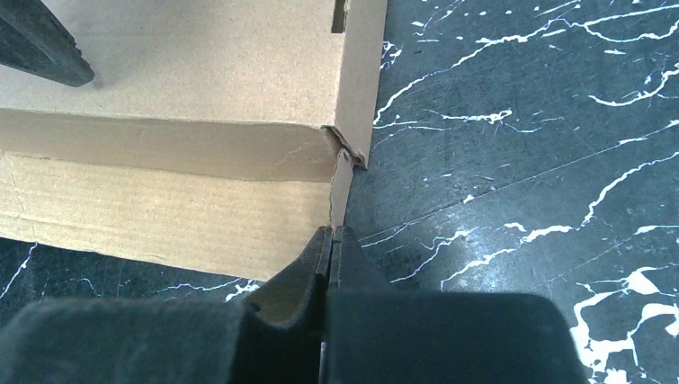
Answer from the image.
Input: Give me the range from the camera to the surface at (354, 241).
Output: Roughly 12.5 cm
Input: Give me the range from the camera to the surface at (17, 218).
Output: Roughly 18.8 cm
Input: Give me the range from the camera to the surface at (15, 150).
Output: Roughly 18.2 cm
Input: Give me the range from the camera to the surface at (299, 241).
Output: Roughly 16.0 cm
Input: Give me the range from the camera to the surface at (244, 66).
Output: Roughly 12.3 cm
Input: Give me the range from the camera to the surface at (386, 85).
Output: Roughly 16.7 cm
